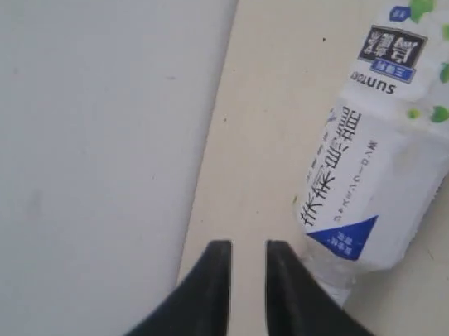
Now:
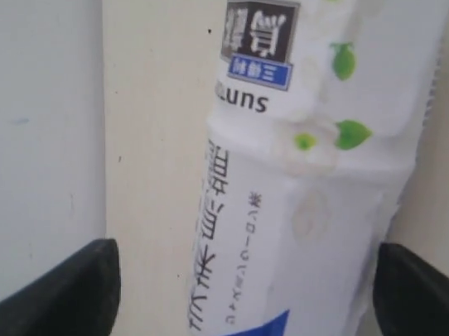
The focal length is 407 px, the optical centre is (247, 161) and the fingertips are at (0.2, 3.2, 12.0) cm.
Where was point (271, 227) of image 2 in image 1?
[380, 162]
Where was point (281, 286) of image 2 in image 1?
[378, 199]
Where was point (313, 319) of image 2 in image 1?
[391, 224]
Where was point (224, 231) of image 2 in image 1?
[344, 163]
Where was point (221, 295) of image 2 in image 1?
[333, 203]
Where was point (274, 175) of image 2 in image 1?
[389, 131]
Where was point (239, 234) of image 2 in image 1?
[356, 165]
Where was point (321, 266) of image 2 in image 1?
[404, 191]
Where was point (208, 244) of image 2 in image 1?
[330, 171]
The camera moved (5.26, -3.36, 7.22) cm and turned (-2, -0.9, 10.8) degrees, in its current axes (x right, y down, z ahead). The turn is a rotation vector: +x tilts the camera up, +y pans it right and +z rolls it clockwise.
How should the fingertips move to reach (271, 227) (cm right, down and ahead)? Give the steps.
In image 1: (380, 162)
Lens distortion: small
Corrected for the turn = (380, 162) rotated by (2, 0.9, -10.8) degrees = (384, 122)
Parallax in x = 384 - 271 = 113 px
Pixels from centre = 384 - 247 = 137 px
Depth = (focal length × move right - pixels from centre × move ahead) / parallax = (407 × 5.26 - 137 × 7.22) / 113 = (2140.82 - 989.14) / 113 = 1151.68 / 113 = 10.2 cm
Right of the camera = (x - centre x) × depth / focal length = (271 - 247) × 10.2 / 407 = 0.6 cm
Down from the camera = (y - centre y) × depth / focal length = (227 - 161) × 10.2 / 407 = 1.7 cm
Offset = (right, down, depth) - fingertips = (0.6, 1.7, 10.2) - (0.2, 3.2, 12.0) = (0.4, -1.5, -1.8) cm
Is that point where the fingertips would close? no
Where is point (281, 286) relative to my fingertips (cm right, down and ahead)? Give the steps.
In image 1: (378, 199)
Lens distortion: small
Corrected for the turn = (378, 199) rotated by (2, 0.9, -10.8) degrees = (388, 159)
Parallax in y = 159 - 286 = -127 px
Pixels from centre = 159 - 161 = -2 px
Depth = (focal length × move down - pixels from centre × move ahead) / parallax = (407 × (-3.36) - (-2) × 7.22) / (-127) = (-1367.52 - (-14.44)) / (-127) = -1353.08 / (-127) = 10.7 cm
Right of the camera = (x - centre x) × depth / focal length = (281 - 247) × 10.7 / 407 = 0.9 cm
Down from the camera = (y - centre y) × depth / focal length = (286 - 161) × 10.7 / 407 = 3.3 cm
Offset = (right, down, depth) - fingertips = (0.9, 3.3, 10.7) - (0.2, 3.2, 12.0) = (0.7, 0.1, -1.3) cm
Is that point where the fingertips would close? yes
